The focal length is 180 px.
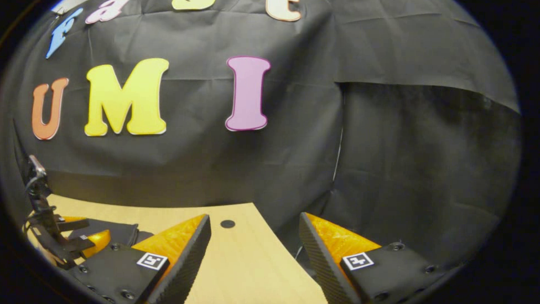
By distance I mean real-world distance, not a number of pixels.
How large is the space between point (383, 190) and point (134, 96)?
3.516 feet

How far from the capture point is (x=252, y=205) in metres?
0.766

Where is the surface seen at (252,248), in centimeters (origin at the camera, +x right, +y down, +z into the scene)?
(-5.1, 35.5, 50.0)

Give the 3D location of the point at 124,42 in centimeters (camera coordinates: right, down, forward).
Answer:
(-56.3, -48.5, 38.4)

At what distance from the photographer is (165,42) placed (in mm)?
466

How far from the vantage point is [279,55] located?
0.622 m

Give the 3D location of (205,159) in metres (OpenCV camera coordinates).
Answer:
(-0.246, 0.035, 0.650)

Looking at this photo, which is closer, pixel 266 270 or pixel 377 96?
pixel 266 270

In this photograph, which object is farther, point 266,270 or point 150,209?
point 150,209

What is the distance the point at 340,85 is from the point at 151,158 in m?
0.900

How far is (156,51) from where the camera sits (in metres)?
0.464

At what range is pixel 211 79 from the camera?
570mm

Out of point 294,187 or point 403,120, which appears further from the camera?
point 294,187

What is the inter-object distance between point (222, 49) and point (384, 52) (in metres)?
0.648

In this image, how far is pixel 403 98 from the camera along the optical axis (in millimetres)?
519

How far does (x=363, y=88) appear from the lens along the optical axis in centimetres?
66.8

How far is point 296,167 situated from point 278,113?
28.5 centimetres

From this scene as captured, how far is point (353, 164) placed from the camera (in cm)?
76.6

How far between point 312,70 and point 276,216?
0.805 meters

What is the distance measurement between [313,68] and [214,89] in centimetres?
44.2

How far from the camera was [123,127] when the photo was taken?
49.3 cm
